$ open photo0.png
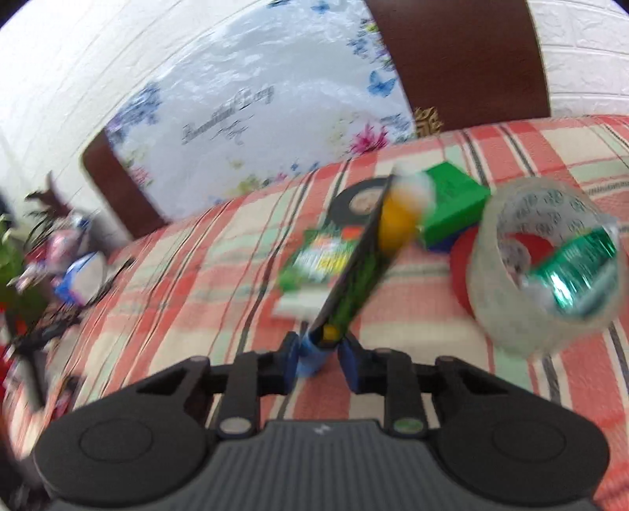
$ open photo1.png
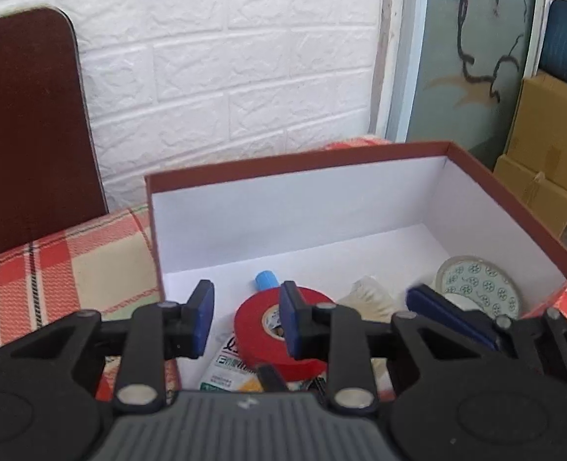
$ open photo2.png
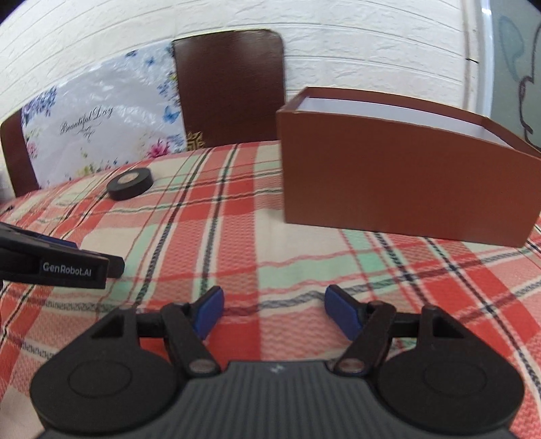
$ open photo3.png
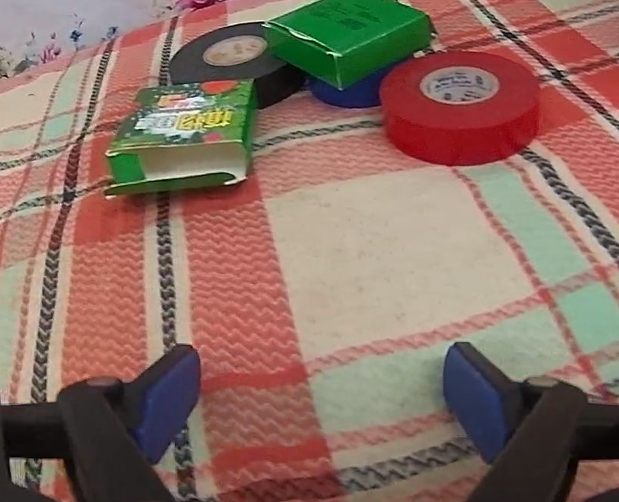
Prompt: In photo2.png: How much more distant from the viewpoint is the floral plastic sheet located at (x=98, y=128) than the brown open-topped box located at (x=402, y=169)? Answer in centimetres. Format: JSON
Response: {"result_cm": 23.2}

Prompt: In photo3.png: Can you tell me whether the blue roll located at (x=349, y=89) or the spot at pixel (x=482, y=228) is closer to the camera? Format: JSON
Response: {"result": "spot at pixel (x=482, y=228)"}

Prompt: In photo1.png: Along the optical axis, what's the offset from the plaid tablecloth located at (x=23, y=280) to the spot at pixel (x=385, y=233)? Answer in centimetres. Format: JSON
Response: {"result_cm": 9.1}

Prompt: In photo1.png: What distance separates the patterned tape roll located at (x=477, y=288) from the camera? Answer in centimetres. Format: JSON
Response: {"result_cm": 29.9}

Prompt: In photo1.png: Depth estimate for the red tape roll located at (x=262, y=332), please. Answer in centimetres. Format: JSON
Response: {"result_cm": 22.1}

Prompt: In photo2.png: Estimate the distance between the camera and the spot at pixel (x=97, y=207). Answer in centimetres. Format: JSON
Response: {"result_cm": 28.6}

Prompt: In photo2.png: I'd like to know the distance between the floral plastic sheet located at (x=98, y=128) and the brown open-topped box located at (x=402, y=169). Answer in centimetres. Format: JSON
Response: {"result_cm": 55.3}

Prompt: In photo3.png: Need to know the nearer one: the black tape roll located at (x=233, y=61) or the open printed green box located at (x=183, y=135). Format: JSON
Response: {"result": "open printed green box"}

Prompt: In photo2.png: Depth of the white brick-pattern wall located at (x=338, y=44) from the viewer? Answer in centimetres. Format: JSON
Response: {"result_cm": 38.2}

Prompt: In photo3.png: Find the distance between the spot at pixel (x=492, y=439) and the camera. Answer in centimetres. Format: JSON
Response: {"result_cm": 10.8}

